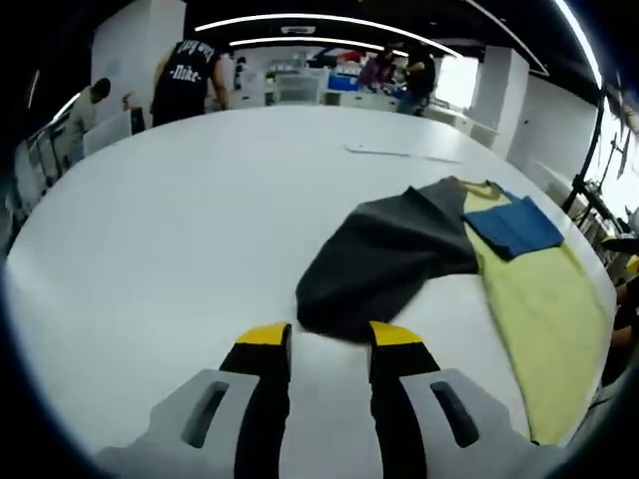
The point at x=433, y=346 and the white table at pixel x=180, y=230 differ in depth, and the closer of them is the point at x=433, y=346.
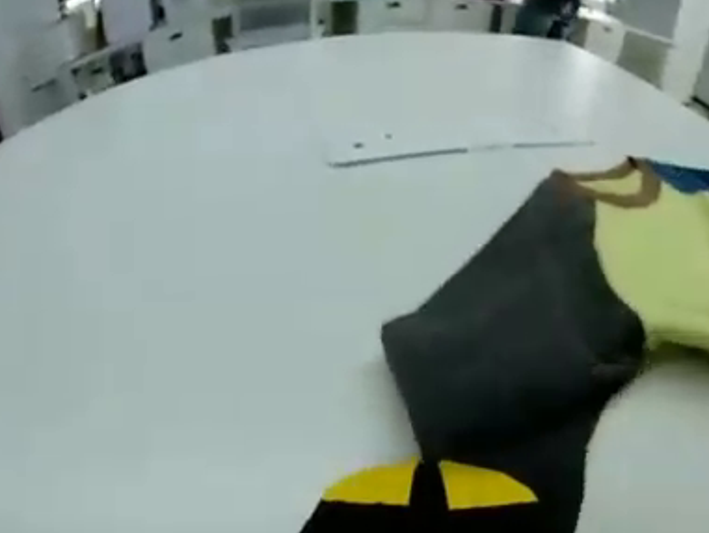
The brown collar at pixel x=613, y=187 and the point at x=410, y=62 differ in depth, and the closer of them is the brown collar at pixel x=613, y=187.
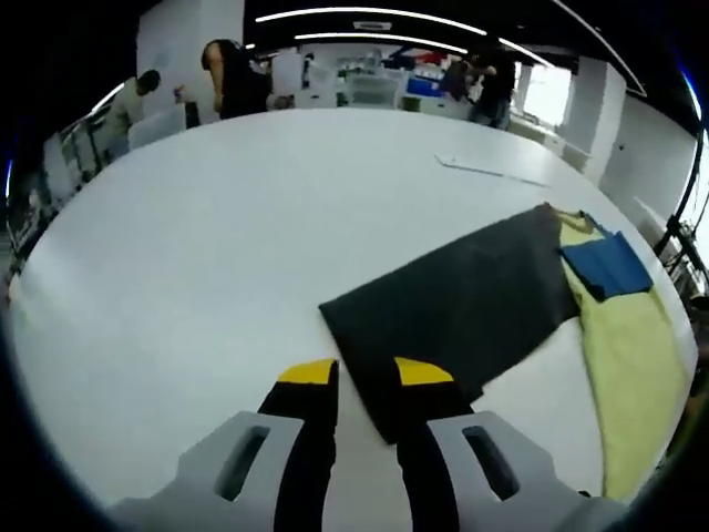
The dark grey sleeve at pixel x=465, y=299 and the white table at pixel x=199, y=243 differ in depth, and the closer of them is the dark grey sleeve.
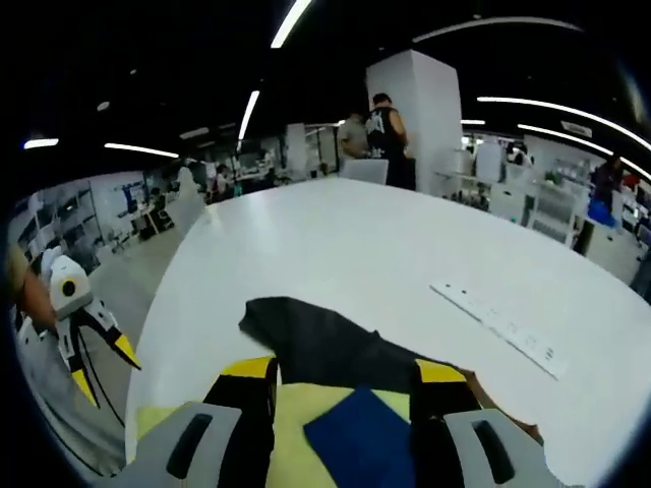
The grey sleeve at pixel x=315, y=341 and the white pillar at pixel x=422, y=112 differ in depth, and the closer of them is the grey sleeve.
